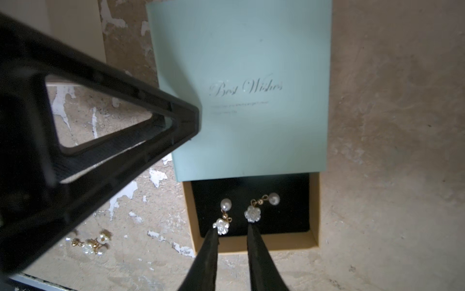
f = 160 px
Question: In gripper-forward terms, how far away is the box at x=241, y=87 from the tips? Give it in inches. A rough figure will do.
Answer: 1 in

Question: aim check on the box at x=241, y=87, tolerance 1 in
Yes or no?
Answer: no

